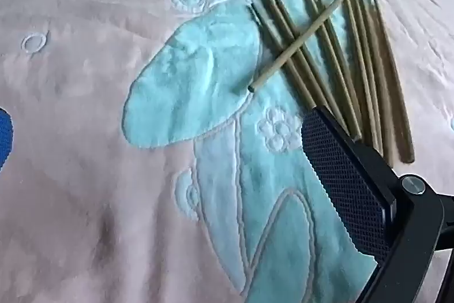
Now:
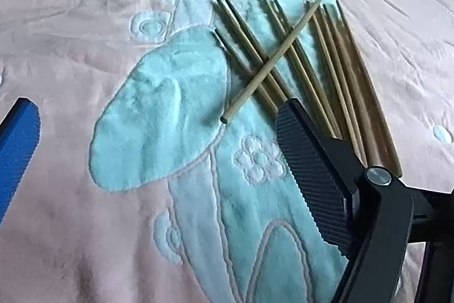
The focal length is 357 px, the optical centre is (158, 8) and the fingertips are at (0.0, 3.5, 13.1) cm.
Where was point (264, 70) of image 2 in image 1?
[294, 46]
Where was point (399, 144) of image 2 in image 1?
[415, 129]
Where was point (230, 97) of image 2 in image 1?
[259, 69]
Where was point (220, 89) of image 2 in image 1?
[250, 60]
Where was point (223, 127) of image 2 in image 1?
[250, 96]
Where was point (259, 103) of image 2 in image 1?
[286, 76]
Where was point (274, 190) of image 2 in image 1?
[292, 160]
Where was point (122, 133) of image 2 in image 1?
[155, 94]
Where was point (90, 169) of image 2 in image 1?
[122, 126]
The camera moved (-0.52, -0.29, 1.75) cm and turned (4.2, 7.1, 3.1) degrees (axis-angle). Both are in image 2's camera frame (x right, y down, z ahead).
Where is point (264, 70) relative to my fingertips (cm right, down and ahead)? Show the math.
Match in image 1: (294, 46)
Lens distortion: too large to triangulate
Depth by eye ≈ 28.7 cm
Right of the camera ≈ 8.9 cm
Down from the camera ≈ 5.3 cm
From the fingertips = (right, down, depth) - fingertips = (8.9, 5.3, 28.7) - (0.0, 3.5, 13.1) = (8.9, 1.8, 15.6) cm
Is that point where the fingertips would close? no
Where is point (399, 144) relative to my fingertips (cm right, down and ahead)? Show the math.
Match in image 1: (415, 129)
Lens distortion: too large to triangulate
Depth by eye ≈ 22.0 cm
Right of the camera ≈ 19.2 cm
Down from the camera ≈ 10.8 cm
From the fingertips = (right, down, depth) - fingertips = (19.2, 10.8, 22.0) - (0.0, 3.5, 13.1) = (19.2, 7.3, 8.9) cm
Is that point where the fingertips would close? no
